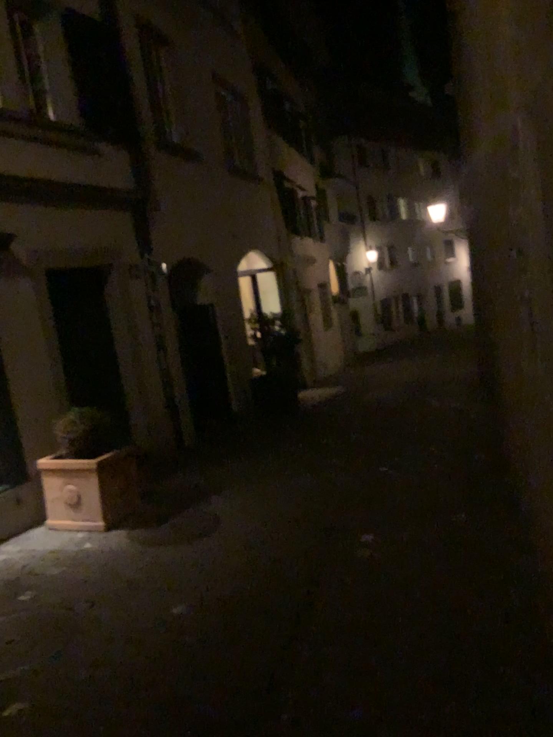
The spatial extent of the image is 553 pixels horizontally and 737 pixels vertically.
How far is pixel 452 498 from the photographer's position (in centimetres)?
453

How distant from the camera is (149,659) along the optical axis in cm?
291

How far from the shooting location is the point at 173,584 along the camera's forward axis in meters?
3.71

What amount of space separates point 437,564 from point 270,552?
109 cm

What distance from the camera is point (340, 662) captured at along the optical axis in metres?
2.71

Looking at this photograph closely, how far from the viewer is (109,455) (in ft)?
16.1

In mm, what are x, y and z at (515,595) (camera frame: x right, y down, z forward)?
(1153, 1130, 2971)

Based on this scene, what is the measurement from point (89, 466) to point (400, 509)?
2365mm

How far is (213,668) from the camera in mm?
2777

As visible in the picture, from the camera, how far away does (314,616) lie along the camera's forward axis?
3.14 metres

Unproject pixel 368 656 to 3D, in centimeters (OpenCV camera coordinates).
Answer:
(41, 130, 271)

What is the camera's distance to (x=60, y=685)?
280 centimetres

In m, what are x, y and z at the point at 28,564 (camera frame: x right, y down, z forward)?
(-1.70, 1.41, 4.28)

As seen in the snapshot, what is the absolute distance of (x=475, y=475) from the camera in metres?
4.95
